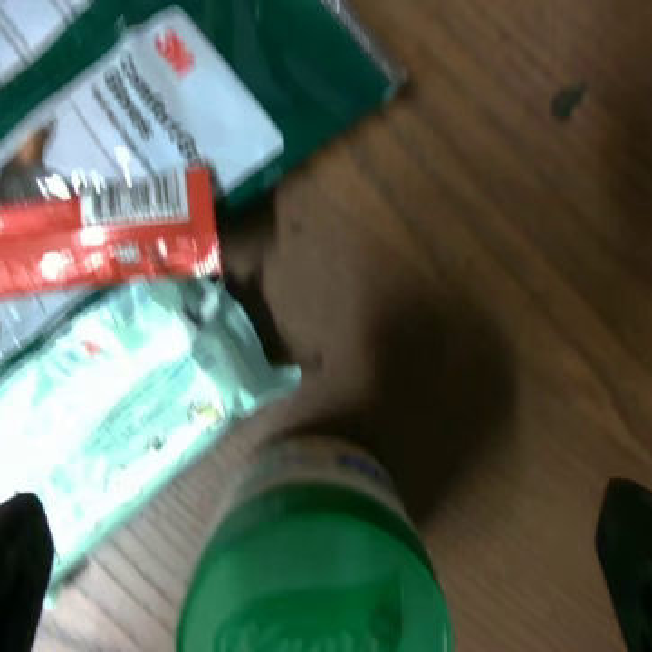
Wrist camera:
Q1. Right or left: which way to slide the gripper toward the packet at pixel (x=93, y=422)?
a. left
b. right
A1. a. left

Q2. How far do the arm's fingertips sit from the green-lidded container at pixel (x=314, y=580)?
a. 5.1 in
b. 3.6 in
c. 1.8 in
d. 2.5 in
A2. c. 1.8 in

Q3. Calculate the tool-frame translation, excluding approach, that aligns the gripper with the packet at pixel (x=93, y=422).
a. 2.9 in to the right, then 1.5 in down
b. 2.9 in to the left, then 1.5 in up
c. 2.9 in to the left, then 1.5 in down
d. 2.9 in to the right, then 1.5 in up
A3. c. 2.9 in to the left, then 1.5 in down

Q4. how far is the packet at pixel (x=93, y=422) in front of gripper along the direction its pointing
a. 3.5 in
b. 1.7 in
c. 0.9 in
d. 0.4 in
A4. a. 3.5 in

